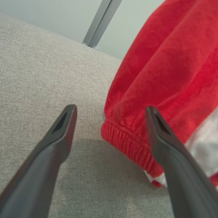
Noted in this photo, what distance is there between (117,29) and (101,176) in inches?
24.69

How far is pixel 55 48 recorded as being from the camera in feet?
1.04

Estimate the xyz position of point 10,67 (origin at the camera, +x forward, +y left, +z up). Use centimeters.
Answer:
(22.2, 13.1, 5.6)

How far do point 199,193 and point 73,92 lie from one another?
0.718 ft

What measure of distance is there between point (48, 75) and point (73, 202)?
17.2cm

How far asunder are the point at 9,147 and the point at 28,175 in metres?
0.12

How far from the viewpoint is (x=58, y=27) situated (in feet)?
1.92

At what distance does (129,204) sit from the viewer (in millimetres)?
197

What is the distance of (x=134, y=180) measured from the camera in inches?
8.60

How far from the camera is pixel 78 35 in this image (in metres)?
0.64

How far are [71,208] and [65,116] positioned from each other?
0.362 ft

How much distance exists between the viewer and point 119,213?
0.18 meters

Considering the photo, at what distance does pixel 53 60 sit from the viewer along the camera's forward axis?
28.4 centimetres

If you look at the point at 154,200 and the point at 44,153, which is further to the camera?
the point at 154,200

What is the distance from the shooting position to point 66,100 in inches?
9.39

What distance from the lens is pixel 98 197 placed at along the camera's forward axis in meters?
0.18

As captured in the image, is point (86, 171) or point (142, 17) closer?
point (86, 171)

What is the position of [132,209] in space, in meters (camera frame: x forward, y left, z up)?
(0.195, -0.026, -0.112)

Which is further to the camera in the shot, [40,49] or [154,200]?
[40,49]

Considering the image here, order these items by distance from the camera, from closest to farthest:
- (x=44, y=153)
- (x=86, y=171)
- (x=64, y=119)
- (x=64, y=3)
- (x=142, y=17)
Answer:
(x=44, y=153), (x=64, y=119), (x=86, y=171), (x=64, y=3), (x=142, y=17)

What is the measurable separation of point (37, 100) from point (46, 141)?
148 mm

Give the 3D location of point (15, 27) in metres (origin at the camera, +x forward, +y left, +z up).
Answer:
(0.297, 0.169, 0.147)

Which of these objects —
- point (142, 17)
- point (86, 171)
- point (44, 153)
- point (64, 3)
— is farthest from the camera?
point (142, 17)
